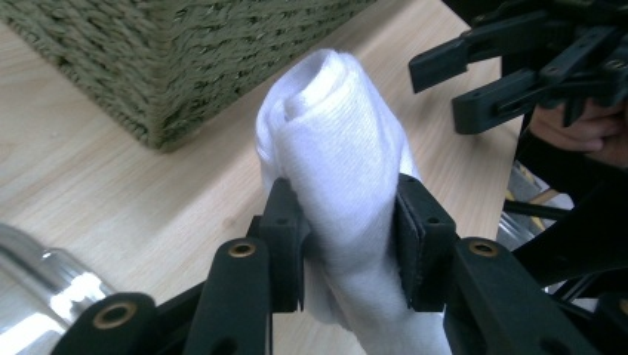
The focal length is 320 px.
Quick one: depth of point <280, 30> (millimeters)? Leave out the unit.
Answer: 174
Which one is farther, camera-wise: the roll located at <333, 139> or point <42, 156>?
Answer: point <42, 156>
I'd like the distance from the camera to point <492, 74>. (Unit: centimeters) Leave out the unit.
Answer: 36.5
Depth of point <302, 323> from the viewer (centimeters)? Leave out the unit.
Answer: 15.1
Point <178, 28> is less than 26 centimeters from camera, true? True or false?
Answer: true
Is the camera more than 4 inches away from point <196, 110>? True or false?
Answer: true
